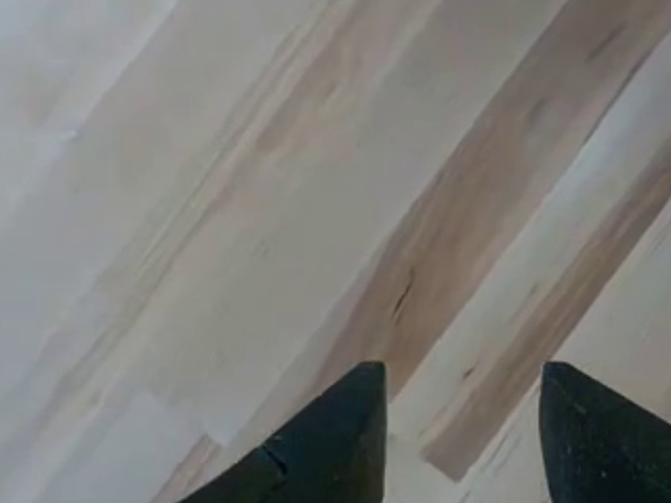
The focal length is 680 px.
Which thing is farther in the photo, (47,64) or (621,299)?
(47,64)

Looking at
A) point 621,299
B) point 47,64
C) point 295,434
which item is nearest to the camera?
point 295,434

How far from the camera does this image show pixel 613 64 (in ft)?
0.958

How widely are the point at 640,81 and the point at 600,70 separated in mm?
18

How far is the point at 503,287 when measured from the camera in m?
0.289

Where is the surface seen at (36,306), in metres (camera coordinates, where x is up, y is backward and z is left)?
(-0.024, -0.304, 0.126)

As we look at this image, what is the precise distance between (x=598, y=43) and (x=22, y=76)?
25.2 cm

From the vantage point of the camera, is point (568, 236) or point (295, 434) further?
point (568, 236)

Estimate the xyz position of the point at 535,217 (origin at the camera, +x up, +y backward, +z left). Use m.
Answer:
(0.015, -0.290, -0.087)

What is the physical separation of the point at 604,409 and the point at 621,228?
225mm

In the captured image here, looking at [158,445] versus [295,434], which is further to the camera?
[158,445]

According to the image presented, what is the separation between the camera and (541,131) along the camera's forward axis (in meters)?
0.293

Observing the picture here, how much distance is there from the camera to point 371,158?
298 mm

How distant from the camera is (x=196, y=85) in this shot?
0.306 m

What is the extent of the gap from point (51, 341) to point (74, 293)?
23mm

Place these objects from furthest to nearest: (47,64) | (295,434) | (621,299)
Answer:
(47,64)
(621,299)
(295,434)

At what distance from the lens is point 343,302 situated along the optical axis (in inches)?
11.58

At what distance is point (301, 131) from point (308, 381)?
108mm

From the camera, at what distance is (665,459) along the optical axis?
68 mm

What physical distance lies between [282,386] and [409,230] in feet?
0.282

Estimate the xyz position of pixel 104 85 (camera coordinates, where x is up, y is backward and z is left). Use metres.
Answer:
(0.072, -0.309, 0.099)

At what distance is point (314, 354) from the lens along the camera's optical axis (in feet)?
0.963

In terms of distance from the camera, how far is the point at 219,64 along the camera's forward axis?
0.306 metres
